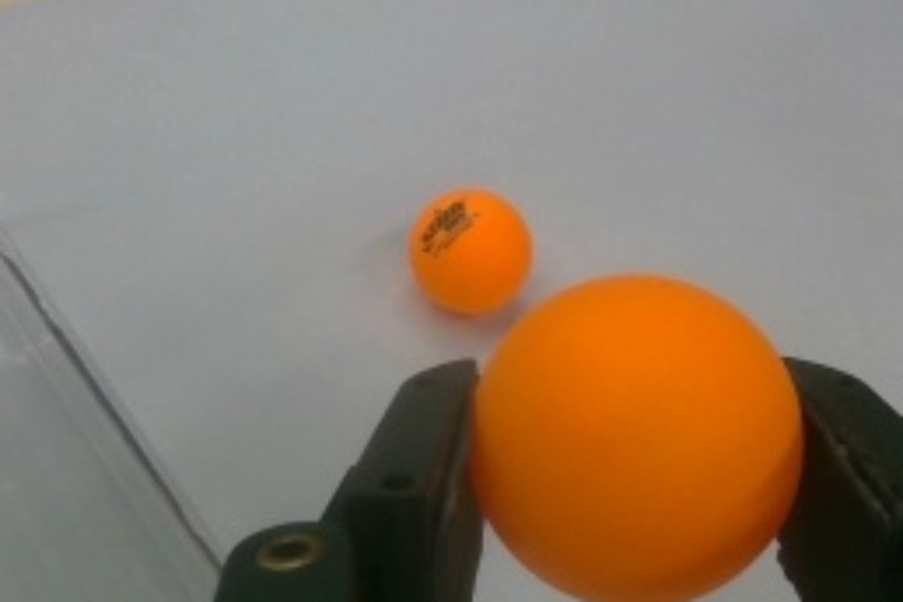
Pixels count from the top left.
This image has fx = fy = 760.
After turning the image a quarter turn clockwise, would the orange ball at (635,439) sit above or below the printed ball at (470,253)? below
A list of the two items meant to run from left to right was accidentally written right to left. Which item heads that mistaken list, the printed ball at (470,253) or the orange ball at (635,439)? the orange ball
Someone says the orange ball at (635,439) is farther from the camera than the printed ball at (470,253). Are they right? no
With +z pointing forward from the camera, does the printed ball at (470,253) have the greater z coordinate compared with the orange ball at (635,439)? yes
